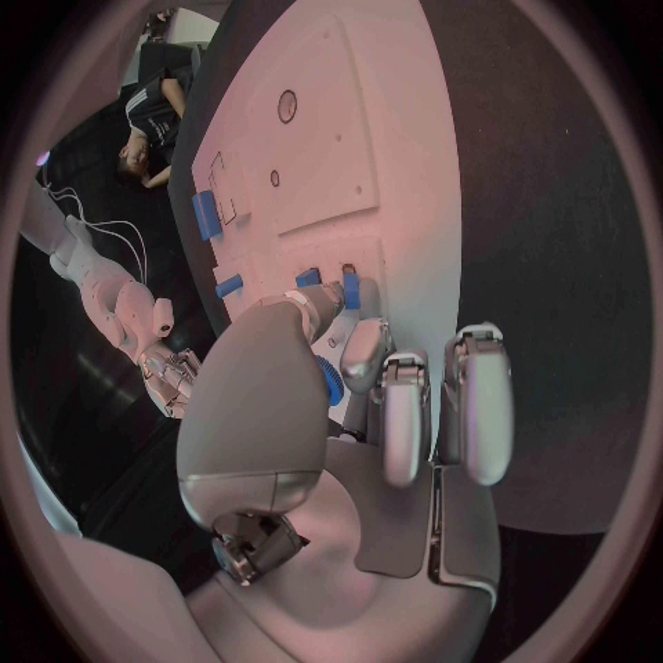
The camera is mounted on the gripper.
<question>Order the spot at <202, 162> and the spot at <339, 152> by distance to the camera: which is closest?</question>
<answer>spot at <339, 152></answer>
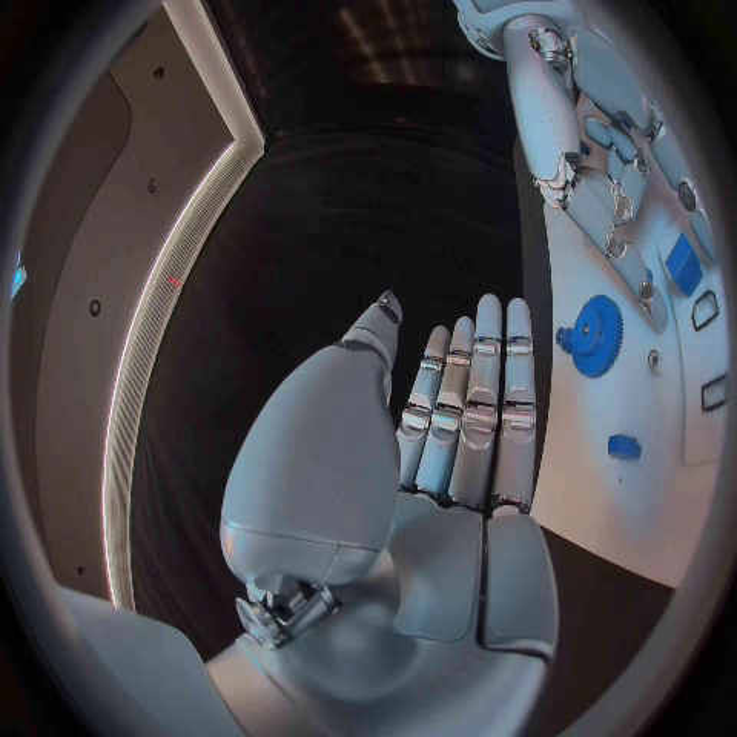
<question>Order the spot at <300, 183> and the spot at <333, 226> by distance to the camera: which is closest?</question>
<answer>spot at <333, 226></answer>
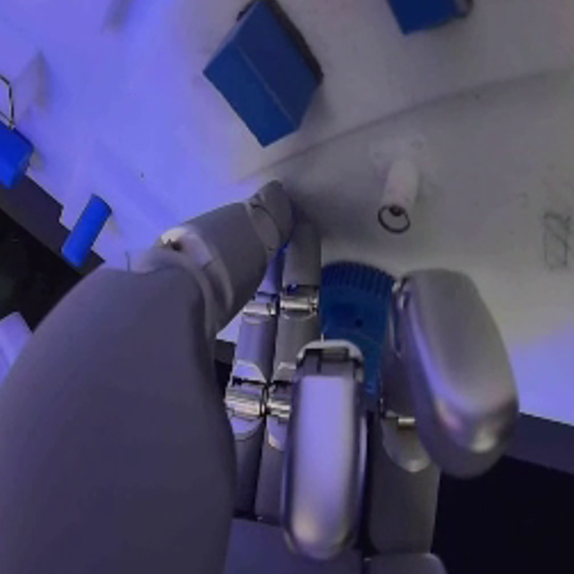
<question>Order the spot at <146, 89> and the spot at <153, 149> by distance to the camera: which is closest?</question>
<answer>spot at <146, 89></answer>
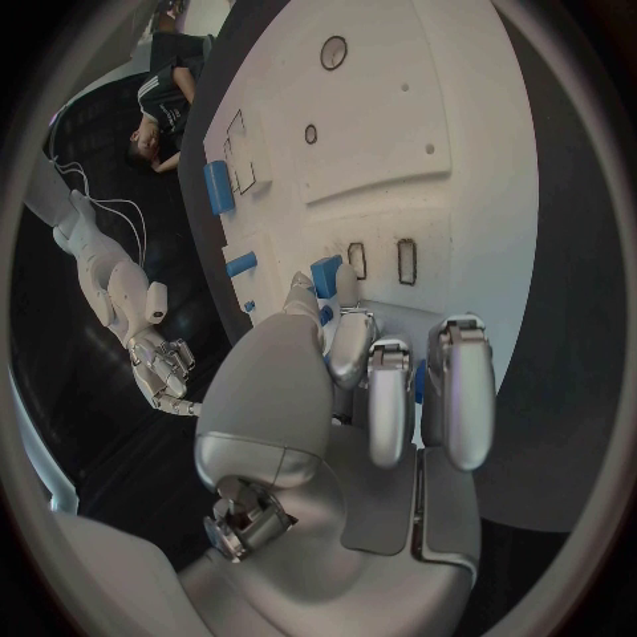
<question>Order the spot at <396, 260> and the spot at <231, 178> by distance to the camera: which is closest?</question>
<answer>spot at <396, 260></answer>
